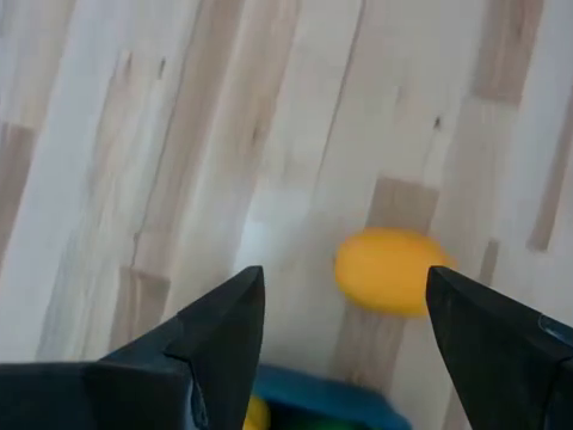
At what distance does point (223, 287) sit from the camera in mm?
92

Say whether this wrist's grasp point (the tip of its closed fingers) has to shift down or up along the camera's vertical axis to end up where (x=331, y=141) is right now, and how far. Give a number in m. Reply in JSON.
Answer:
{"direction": "up", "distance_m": 0.076}

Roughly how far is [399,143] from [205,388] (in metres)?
0.256

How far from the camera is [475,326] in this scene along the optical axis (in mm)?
77

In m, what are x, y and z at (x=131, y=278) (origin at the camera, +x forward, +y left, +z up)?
(0.302, 0.118, -0.049)

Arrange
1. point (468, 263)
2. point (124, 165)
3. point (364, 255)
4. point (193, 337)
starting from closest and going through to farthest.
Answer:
point (193, 337) → point (364, 255) → point (468, 263) → point (124, 165)

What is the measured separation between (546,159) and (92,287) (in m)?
0.357

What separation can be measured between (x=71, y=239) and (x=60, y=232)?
10 mm

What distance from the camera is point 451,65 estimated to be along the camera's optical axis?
285 millimetres

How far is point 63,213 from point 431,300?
298 millimetres

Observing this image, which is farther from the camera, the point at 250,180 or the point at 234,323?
the point at 250,180

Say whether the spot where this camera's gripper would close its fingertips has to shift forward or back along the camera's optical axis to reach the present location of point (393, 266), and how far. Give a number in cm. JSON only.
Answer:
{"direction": "forward", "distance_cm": 12.5}

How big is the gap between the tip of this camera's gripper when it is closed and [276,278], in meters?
0.186

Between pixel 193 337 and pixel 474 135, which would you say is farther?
pixel 474 135

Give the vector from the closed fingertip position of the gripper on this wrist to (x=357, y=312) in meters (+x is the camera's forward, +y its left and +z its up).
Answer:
(0.176, -0.036, -0.052)

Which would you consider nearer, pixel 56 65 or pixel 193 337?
pixel 193 337

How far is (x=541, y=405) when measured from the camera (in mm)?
58

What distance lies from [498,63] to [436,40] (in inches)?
1.97

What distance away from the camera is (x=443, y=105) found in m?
0.284

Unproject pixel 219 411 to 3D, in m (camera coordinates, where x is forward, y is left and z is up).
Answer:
(0.071, 0.012, -0.036)

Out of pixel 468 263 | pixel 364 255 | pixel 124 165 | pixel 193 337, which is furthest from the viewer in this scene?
pixel 124 165

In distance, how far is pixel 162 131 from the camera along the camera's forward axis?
0.305 metres

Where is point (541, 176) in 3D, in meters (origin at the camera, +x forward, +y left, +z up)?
(0.275, -0.190, 0.029)

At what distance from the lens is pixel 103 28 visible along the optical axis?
0.313 metres

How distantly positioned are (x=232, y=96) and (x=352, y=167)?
0.353ft

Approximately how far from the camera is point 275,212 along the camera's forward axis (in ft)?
0.963

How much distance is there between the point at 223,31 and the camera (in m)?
0.304
